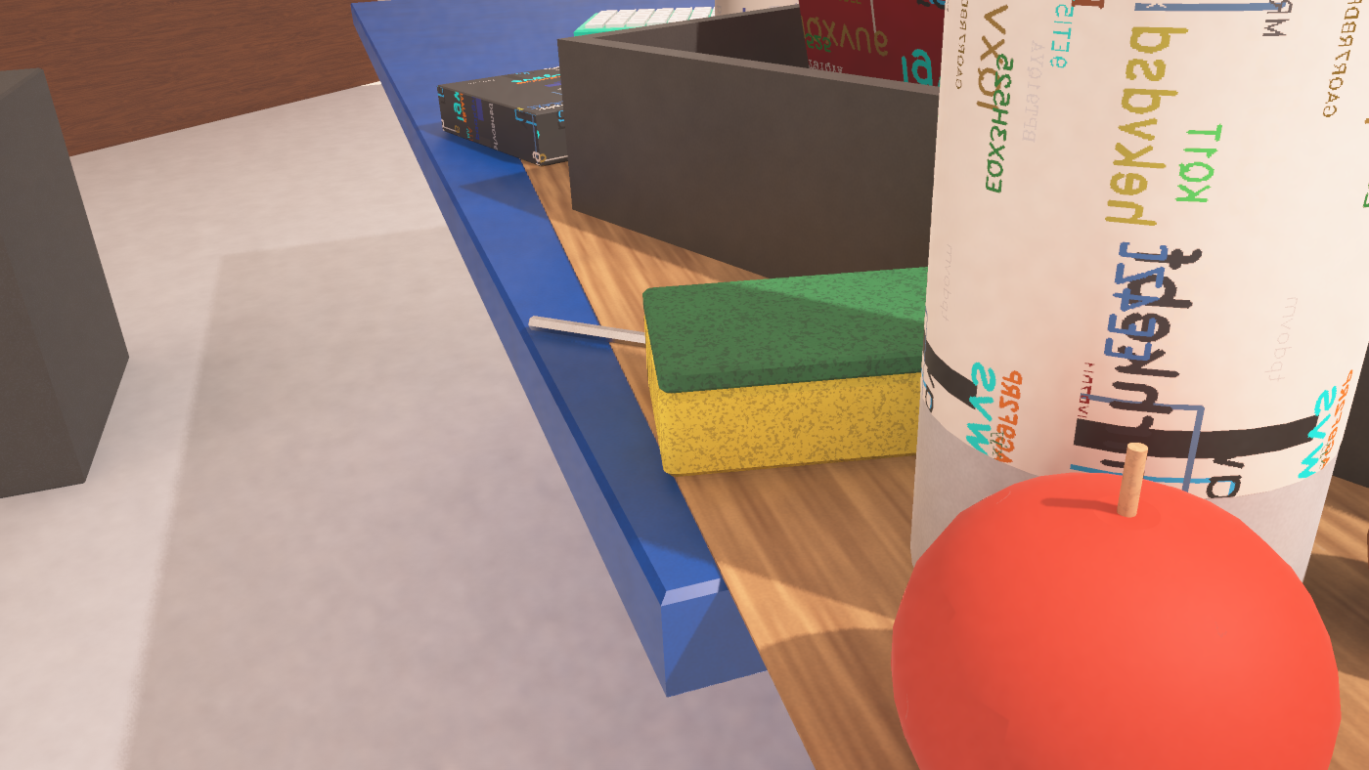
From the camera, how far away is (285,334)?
201.2cm

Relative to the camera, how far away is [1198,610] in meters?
0.129

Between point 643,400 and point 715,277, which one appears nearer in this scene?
point 643,400

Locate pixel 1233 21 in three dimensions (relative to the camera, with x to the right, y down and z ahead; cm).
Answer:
(7.4, -4.9, 14.0)

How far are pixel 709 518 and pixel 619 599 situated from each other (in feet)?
3.329

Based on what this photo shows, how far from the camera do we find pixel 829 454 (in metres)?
0.262

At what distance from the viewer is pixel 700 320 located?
0.276 metres

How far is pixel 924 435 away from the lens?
209mm

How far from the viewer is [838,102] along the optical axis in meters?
0.335

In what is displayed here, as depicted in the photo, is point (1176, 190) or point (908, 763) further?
point (908, 763)

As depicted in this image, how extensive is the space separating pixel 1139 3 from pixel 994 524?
2.93 inches

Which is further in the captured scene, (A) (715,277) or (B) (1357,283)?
(A) (715,277)

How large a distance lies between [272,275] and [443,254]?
376 mm

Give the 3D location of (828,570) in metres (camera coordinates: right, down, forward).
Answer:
(0.031, 0.040, 0.225)

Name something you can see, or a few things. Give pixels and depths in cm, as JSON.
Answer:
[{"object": "sponge", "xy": [785, 369], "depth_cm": 25.0}]

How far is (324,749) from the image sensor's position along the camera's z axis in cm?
103.4

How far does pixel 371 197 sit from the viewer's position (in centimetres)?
288.1
